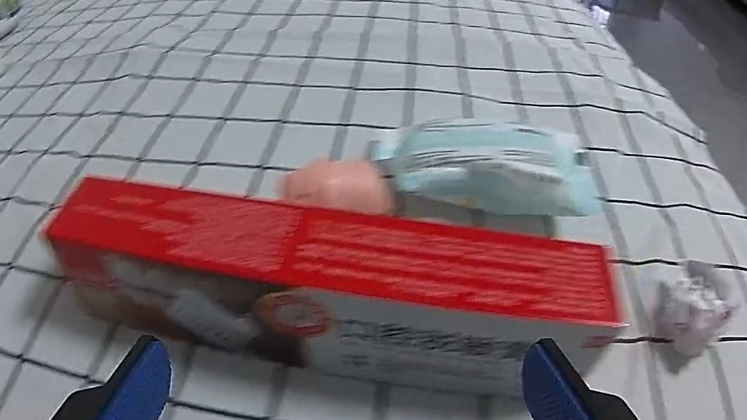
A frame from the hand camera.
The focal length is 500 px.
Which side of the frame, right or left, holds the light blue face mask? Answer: right
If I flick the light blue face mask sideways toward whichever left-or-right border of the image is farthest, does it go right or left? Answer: left
